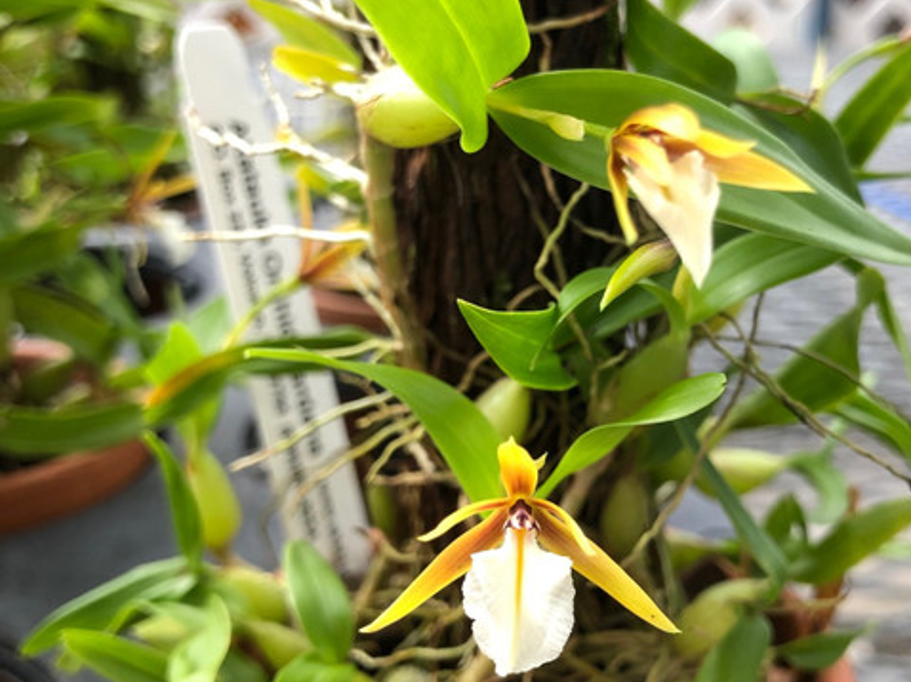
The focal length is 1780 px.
<question>What's the distance between the white plant label at (254, 279) and the green leaf at (736, 202)?</question>
<answer>roughly 0.175 m</answer>
<question>How much extra depth does the white plant label at (254, 279) have over the green leaf at (736, 202)?</question>
<answer>Close to 0.140 m.</answer>
<question>The spot at (627, 526) is how far from the yellow and white orchid flower at (521, 574)?</question>
<answer>Estimated: 0.108 m.</answer>
<question>Does the yellow and white orchid flower at (521, 574) lie beyond 0.49 m of the camera?</question>
<answer>no</answer>
<question>Depth to the spot at (538, 621), please.</question>
<answer>The depth is 0.291 m.</answer>
<question>what is distance of the spot at (627, 526) to the camera</question>
<answer>That's 0.401 m.</answer>
<question>Not the pixel distance, the real one: how far is the spot at (801, 220) from the spot at (538, 621)?</question>
<answer>Best guess: 0.082 m.</answer>
